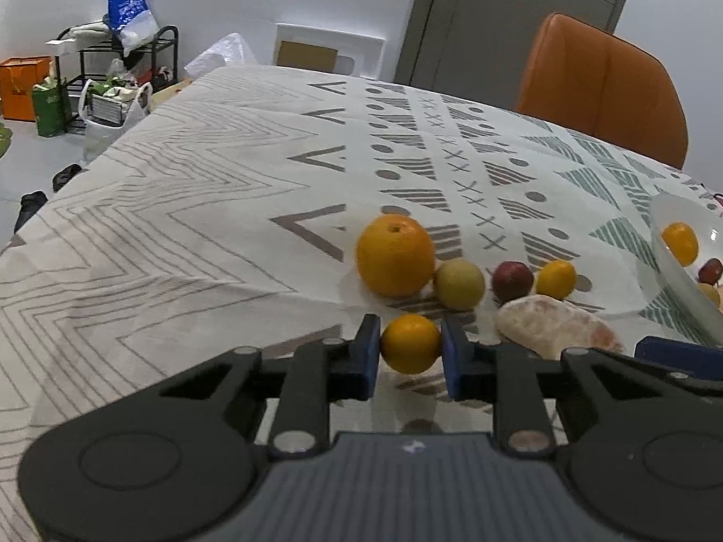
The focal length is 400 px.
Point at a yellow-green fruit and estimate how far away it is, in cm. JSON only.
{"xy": [460, 284], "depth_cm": 20.1}
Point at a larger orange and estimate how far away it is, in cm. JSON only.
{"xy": [394, 250], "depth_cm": 19.1}
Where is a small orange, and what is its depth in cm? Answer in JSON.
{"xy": [412, 337], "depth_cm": 13.0}
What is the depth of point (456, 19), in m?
1.49
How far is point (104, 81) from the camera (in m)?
1.24
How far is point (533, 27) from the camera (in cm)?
150.8
